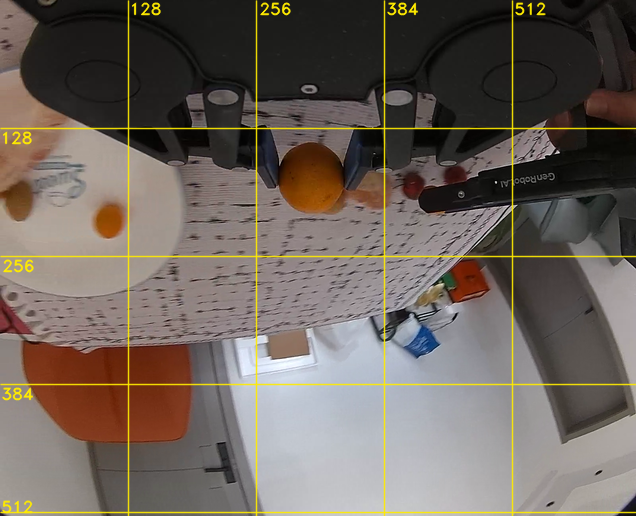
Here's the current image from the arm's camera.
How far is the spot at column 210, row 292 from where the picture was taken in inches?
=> About 12.9 inches.
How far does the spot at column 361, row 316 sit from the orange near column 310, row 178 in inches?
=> About 18.5 inches.
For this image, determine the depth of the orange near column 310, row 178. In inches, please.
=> About 4.6 inches.
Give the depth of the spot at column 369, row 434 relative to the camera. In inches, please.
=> About 59.6 inches.
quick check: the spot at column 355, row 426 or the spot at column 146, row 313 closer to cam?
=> The spot at column 146, row 313.
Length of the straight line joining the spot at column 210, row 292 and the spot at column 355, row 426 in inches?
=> About 62.9 inches.
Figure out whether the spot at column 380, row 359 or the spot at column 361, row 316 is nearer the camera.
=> The spot at column 361, row 316.
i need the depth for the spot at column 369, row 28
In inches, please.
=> About 1.5 inches.
